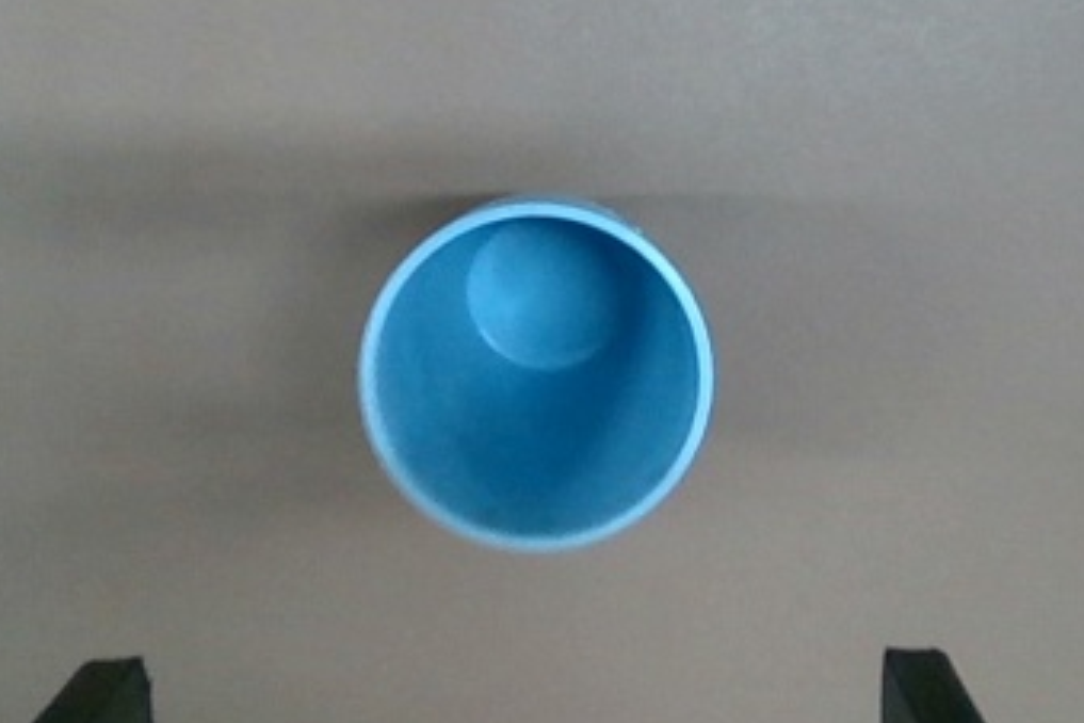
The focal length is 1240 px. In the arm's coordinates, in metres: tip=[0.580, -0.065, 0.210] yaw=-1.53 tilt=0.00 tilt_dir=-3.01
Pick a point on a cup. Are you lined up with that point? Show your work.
Cup: pixel (535, 375)
Going straight down, the gripper lands at: (557, 340)
Gap right in the picture ~ -0.006 m
Gap up in the picture ~ -0.009 m
Picture right, in the arm's axes = (cos(yaw), sin(yaw)) = (cos(-1.53), sin(-1.53)) = (0.041, -0.999)
Picture up, in the arm's axes = (-sin(yaw), cos(yaw)) = (0.999, 0.041)
Move = gap right * picture right + gap up * picture up = -0.006 * (0.041, -0.999) + (-0.009) * (0.999, 0.041) = (-0.009, 0.006) m
Goal = tip + move = (0.580, -0.065) + (-0.009, 0.006) = (0.571, -0.059) m
Distance to move = sqrt((-0.009)**2 + 0.006**2) = 0.011 m
Lined up (within 0.02 m)? 0.011 < 0.02, so yes
